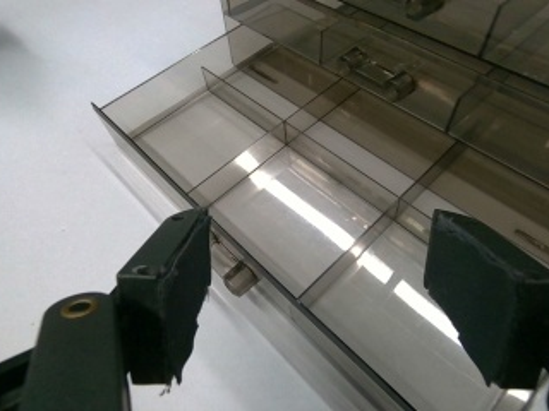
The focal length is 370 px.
Question: Which is further into the scene, the point at [522, 69] or the point at [148, 223]?
Answer: point at [148, 223]

Question: In this picture, how far from the camera is the point at [55, 45]? [inches] Roughly is fine. Number only.
Answer: 11

Question: Tell me: the point at [167, 208] or the small knob at [237, 276], which is nearer the camera?
Answer: small knob at [237, 276]

Question: camera to the point at [388, 28] distance pls
[inches] Roughly is fine. Number only.
Answer: 6

Question: Now find how far the point at [148, 223] is from the point at [388, 28]. [inches] Roughly is fine. Number only.
Answer: 5

Question: In this picture, how far from the camera is the point at [383, 221]? [inches] Roughly is fine. Number only.
Answer: 7

Question: Depth estimate for the point at [112, 242], please. [inches] Roughly is fine. Number only.
Answer: 7

